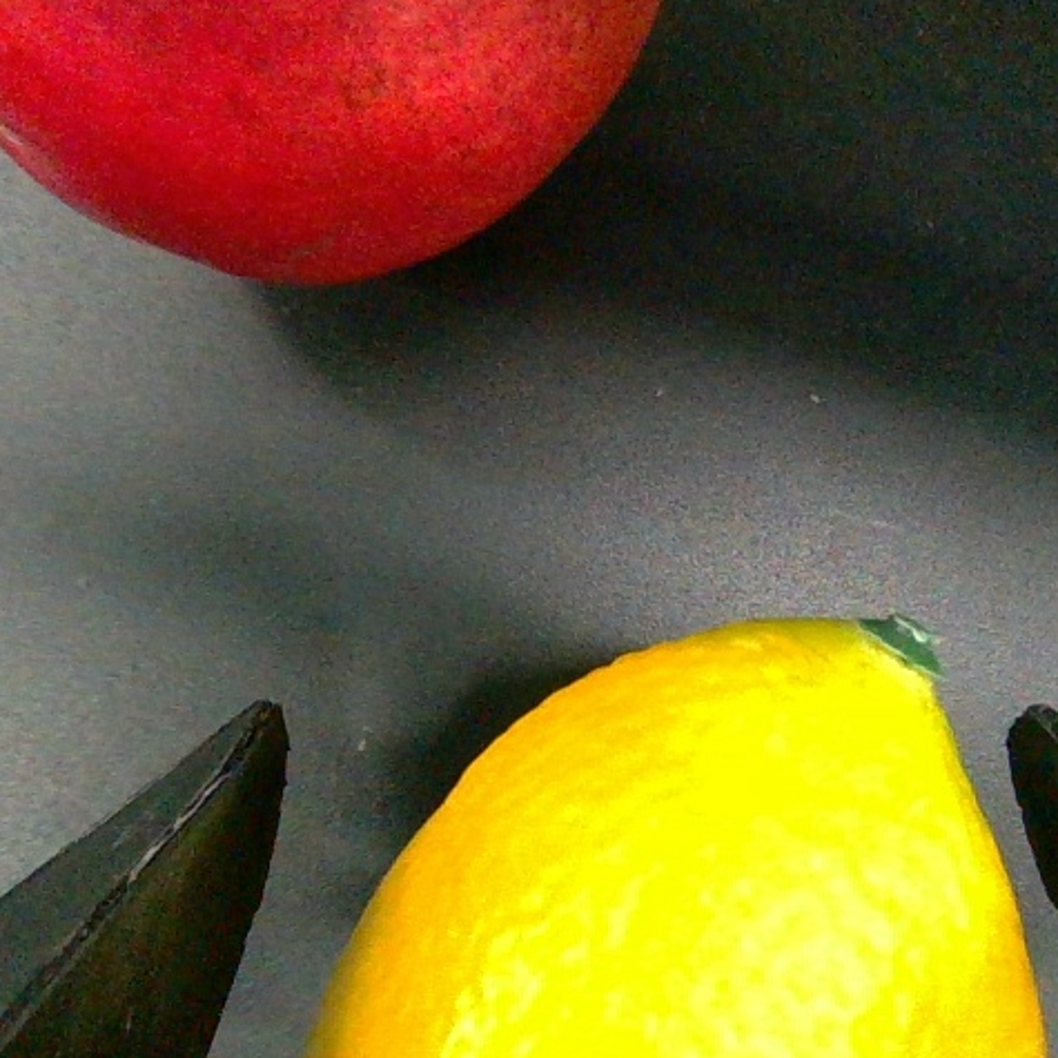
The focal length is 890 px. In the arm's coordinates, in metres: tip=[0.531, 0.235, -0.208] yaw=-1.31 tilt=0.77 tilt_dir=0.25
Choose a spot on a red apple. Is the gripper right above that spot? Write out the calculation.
Red apple: at (281, 108)
Where the gripper would land: (638, 737)
Error right in the image ≈ -0.032 m
Error up in the image ≈ 0.047 m
Image right, in the arm's axes = (cos(yaw), sin(yaw)) = (cos(-1.31), sin(-1.31)) = (0.258, -0.966)
Image up, in the arm's axes = (-sin(yaw), cos(yaw)) = (0.966, 0.258)
Move = error right × image right + error up × image up = -0.032 × (0.258, -0.966) + 0.047 × (0.966, 0.258) = (0.037, 0.043) m
Goal = tip + move = (0.531, 0.235) + (0.037, 0.043) = (0.568, 0.278) m
Length of the move = √(0.037² + 0.043²) = 0.057 m
Lined up (within 0.02 m)? 0.057 ≥ 0.02, so no
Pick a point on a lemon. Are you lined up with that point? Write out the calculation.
Lemon: at (702, 865)
Where the gripper would land: (638, 737)
Error right in the image ≈ 0.001 m
Error up in the image ≈ -0.011 m
Image right, in the arm's axes = (cos(yaw), sin(yaw)) = (cos(-1.31), sin(-1.31)) = (0.258, -0.966)
Image up, in the arm's axes = (-sin(yaw), cos(yaw)) = (0.966, 0.258)
Move = error right × image right + error up × image up = 0.001 × (0.258, -0.966) + (-0.011) × (0.966, 0.258) = (-0.010, -0.004) m
Goal = tip + move = (0.531, 0.235) + (-0.010, -0.004) = (0.521, 0.231) m
Length of the move = √((-0.010)² + (-0.004)²) = 0.011 m
Lined up (within 0.02 m)? 0.011 < 0.02, so yes
